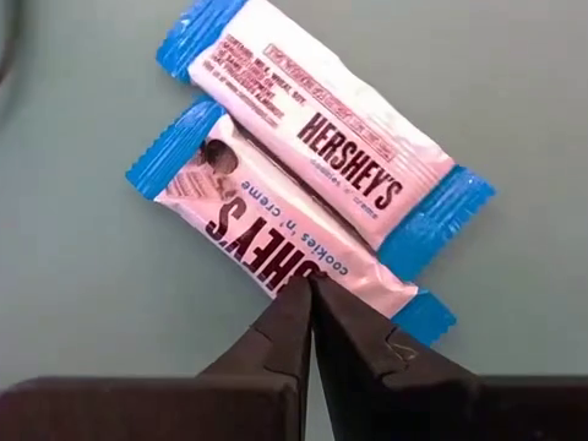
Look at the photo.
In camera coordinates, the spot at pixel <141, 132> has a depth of 11 cm.
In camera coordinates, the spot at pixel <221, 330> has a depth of 11 cm.
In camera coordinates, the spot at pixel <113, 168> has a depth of 11 cm.
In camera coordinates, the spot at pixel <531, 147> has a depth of 10 cm.
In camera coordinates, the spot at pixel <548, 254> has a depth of 10 cm.
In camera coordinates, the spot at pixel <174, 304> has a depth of 11 cm.
